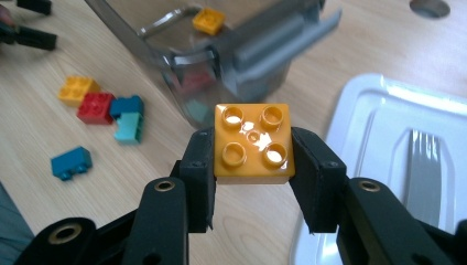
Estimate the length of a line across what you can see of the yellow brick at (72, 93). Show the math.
Actual size: about 4.0 cm
Edges: (63, 103), (88, 78)
Size in pixels = sqrt((88 - 63)^2 + (103 - 78)^2) = 35 px
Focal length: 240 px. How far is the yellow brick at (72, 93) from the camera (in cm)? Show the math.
Depth = focal length * actual size / size in pixels = 240 * 4.0 / 35 = 27.4 cm
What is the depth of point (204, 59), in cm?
13.2
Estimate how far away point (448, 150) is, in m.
0.226
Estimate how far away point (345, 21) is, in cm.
32.2
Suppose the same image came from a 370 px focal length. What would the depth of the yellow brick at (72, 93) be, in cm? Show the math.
Depth = focal length * actual size / size in pixels = 370 * 4.0 / 35 = 42.3 cm
